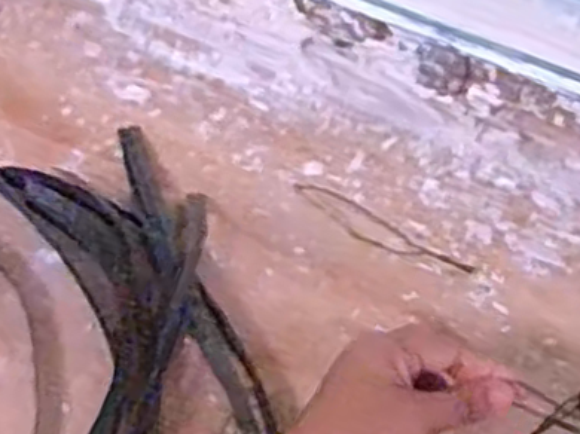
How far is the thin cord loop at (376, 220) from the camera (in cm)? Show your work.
Opposite edges: (302, 182), (467, 273)
Actual size ≈ 11.7 cm
Size in the image = sqrt((467 - 302)^2 + (273 - 182)^2) = 188 px
Focal length ≈ 970 px
Distance = focal length * actual size / size in the image = 970 * 11.7 / 188 = 60.4 cm
